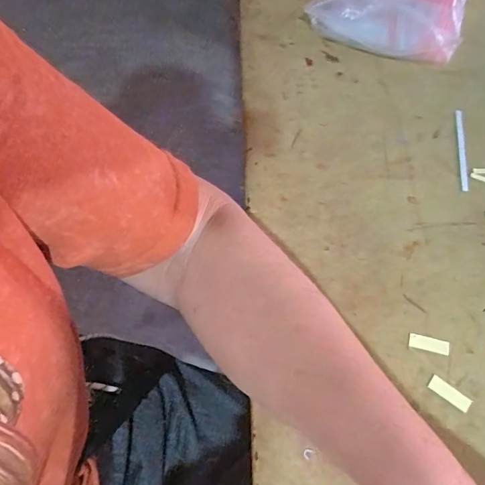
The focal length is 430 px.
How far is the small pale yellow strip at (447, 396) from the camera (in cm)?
28.7
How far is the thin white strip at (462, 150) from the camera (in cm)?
38.3
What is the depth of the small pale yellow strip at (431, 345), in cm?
30.2
